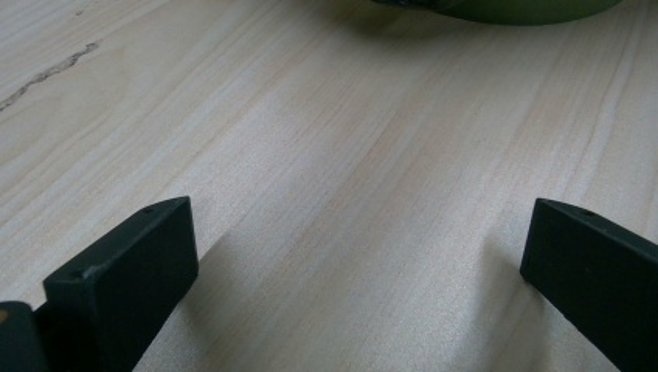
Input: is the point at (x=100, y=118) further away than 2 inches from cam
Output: yes
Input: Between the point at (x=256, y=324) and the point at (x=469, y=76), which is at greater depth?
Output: the point at (x=469, y=76)
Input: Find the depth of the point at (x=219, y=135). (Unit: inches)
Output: 4.7 inches
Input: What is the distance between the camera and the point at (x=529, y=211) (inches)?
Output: 4.3 inches
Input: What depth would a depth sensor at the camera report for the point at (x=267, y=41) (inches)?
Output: 5.6 inches
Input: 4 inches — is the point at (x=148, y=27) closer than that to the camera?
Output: no
